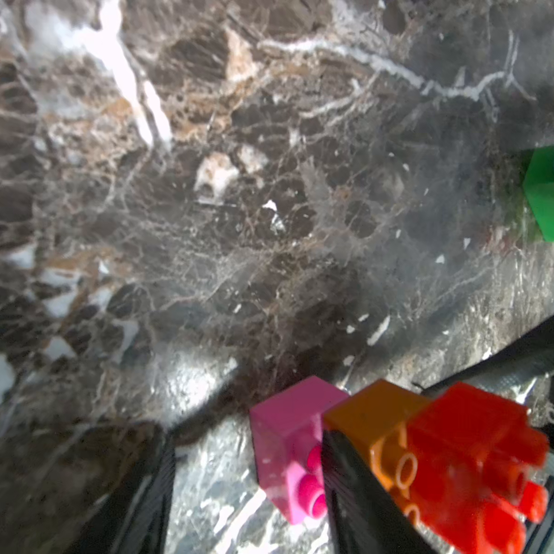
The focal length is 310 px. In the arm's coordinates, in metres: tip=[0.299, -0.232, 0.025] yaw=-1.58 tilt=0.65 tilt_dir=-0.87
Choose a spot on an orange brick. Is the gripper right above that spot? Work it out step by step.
Orange brick: pixel (372, 413)
Spot straight below the gripper: (223, 423)
Gap right in the picture ≈ 0.036 m
Gap up in the picture ≈ 0.007 m
Picture right, in the arm's axes = (cos(yaw), sin(yaw)) = (cos(-1.58), sin(-1.58)) = (-0.009, -1.000)
Picture up, in the arm's axes = (-sin(yaw), cos(yaw)) = (1.000, -0.009)
Move = gap right * picture right + gap up * picture up = 0.036 * (-0.009, -1.000) + 0.007 * (1.000, -0.009) = (0.007, -0.036) m
Target = tip + move = (0.299, -0.232) + (0.007, -0.036) = (0.306, -0.268) m
Length of the move = sqrt(0.007^2 + (-0.036)^2) = 0.037 m
Lined up (within 0.02 m)? 0.037 >= 0.02, so no
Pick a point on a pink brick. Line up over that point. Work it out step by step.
Pink brick: pixel (287, 431)
Spot straight below the gripper: (223, 423)
Gap right in the picture ≈ 0.013 m
Gap up in the picture ≈ 0.002 m
Picture right, in the arm's axes = (cos(yaw), sin(yaw)) = (cos(-1.58), sin(-1.58)) = (-0.009, -1.000)
Picture up, in the arm's axes = (-sin(yaw), cos(yaw)) = (1.000, -0.009)
Move = gap right * picture right + gap up * picture up = 0.013 * (-0.009, -1.000) + 0.002 * (1.000, -0.009) = (0.002, -0.013) m
Target = tip + move = (0.299, -0.232) + (0.002, -0.013) = (0.301, -0.245) m
Length of the move = sqrt(0.002^2 + (-0.013)^2) = 0.013 m
Already lined up (within 0.02 m)? 0.013 < 0.02, so yes
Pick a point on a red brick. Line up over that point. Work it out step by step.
Red brick: pixel (479, 455)
Spot straight below the gripper: (223, 423)
Gap right in the picture ≈ 0.048 m
Gap up in the picture ≈ 0.004 m
Picture right, in the arm's axes = (cos(yaw), sin(yaw)) = (cos(-1.58), sin(-1.58)) = (-0.009, -1.000)
Picture up, in the arm's axes = (-sin(yaw), cos(yaw)) = (1.000, -0.009)
Move = gap right * picture right + gap up * picture up = 0.048 * (-0.009, -1.000) + 0.004 * (1.000, -0.009) = (0.004, -0.048) m
Target = tip + move = (0.299, -0.232) + (0.004, -0.048) = (0.303, -0.280) m
Length of the move = sqrt(0.004^2 + (-0.048)^2) = 0.048 m
Already lined up (within 0.02 m)? 0.048 >= 0.02, so no
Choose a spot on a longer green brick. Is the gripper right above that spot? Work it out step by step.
Longer green brick: pixel (546, 201)
Spot straight below the gripper: (223, 423)
Gap right in the picture ≈ 0.247 m
Gap up in the picture ≈ 0.084 m
Picture right, in the arm's axes = (cos(yaw), sin(yaw)) = (cos(-1.58), sin(-1.58)) = (-0.009, -1.000)
Picture up, in the arm's axes = (-sin(yaw), cos(yaw)) = (1.000, -0.009)
Move = gap right * picture right + gap up * picture up = 0.247 * (-0.009, -1.000) + 0.084 * (1.000, -0.009) = (0.082, -0.248) m
Target = tip + move = (0.299, -0.232) + (0.082, -0.248) = (0.381, -0.480) m
Length of the move = sqrt(0.082^2 + (-0.248)^2) = 0.261 m
Lined up (within 0.02 m)? 0.261 >= 0.02, so no
